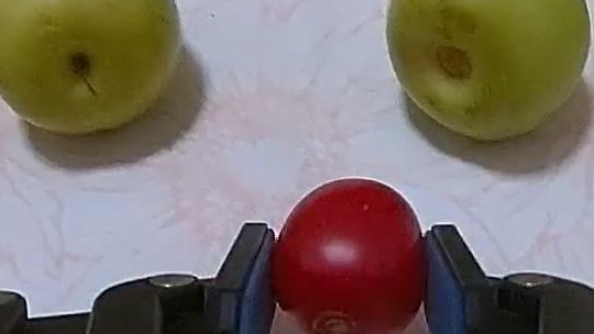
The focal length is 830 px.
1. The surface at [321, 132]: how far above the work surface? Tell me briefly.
Its height is 0.000 meters.
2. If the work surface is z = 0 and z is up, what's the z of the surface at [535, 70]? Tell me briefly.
Its height is 0.031 meters.
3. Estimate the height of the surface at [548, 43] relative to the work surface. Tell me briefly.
Its height is 0.036 meters.
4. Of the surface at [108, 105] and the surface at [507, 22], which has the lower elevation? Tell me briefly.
It's the surface at [108, 105].
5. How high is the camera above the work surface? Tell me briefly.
The camera is at 0.168 meters.
